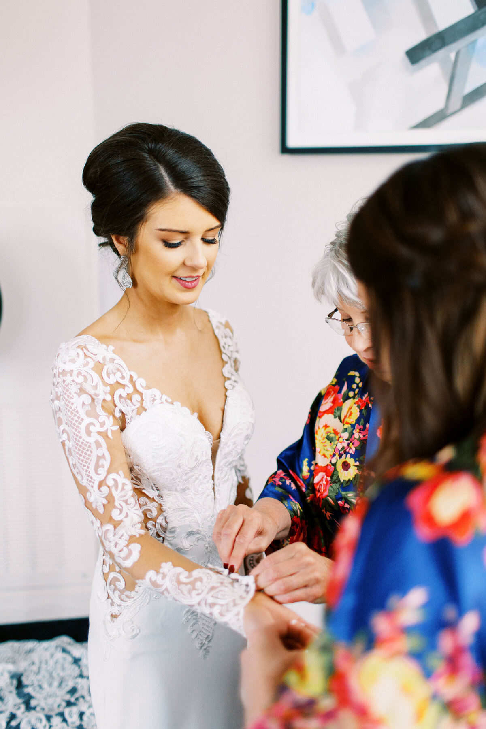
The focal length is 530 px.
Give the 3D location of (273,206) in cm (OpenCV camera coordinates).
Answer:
(11, -56, 188)

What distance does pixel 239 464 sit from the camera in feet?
4.78

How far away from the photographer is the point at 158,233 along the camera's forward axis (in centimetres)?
115

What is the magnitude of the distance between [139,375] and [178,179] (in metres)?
0.45

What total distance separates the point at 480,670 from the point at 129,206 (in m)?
1.03

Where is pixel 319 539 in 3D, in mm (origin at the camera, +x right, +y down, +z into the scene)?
(184, 419, 1260)

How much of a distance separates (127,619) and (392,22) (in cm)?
190

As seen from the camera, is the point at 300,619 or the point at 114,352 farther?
the point at 114,352

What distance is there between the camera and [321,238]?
1.92 m

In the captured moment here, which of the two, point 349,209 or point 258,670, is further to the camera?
point 349,209

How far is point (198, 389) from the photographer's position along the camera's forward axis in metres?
1.36

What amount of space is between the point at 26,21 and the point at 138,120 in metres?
0.50

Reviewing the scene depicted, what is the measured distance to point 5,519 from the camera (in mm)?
2055

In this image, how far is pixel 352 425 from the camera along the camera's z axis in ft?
4.01

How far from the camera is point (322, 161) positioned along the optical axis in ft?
6.05

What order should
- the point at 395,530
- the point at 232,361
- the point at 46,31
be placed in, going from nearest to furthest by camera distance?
the point at 395,530, the point at 232,361, the point at 46,31

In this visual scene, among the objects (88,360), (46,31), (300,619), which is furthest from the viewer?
(46,31)

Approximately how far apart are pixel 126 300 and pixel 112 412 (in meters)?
0.31

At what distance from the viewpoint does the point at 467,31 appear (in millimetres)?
1713

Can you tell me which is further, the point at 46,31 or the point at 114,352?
the point at 46,31

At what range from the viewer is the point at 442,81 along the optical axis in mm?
1746

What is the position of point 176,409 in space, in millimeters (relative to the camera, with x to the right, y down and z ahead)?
(-154, 105, 1224)

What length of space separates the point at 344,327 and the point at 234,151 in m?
0.95
